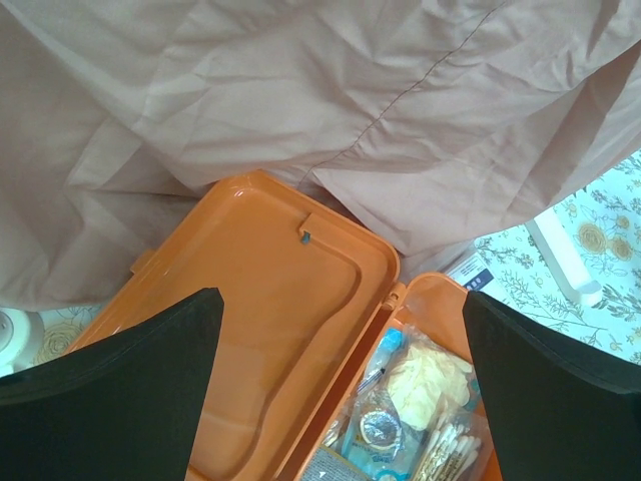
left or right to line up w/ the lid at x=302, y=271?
Left.
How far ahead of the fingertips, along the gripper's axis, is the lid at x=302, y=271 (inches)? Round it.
Approx. 4 in.
